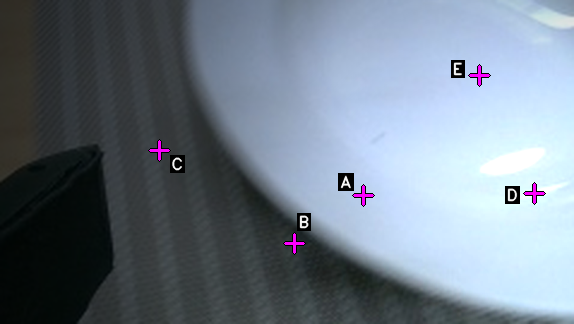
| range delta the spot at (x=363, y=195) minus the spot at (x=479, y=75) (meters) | -0.061 |
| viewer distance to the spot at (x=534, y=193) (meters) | 0.183 |
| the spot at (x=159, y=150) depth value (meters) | 0.191 |
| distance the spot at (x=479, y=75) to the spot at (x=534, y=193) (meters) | 0.056 |
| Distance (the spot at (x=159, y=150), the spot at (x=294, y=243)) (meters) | 0.060 |
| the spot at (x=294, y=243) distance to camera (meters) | 0.175 |
